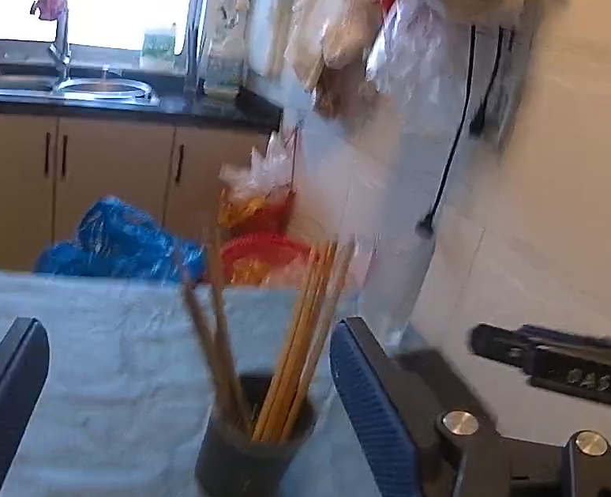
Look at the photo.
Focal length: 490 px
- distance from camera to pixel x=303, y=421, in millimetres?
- 374 mm
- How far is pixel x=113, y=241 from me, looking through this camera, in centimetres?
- 94.7 cm
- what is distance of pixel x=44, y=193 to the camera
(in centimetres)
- 134.6 cm
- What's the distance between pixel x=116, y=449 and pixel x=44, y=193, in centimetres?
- 120.6 cm
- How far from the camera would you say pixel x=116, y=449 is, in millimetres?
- 389 mm
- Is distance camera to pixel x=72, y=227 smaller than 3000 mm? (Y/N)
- Y
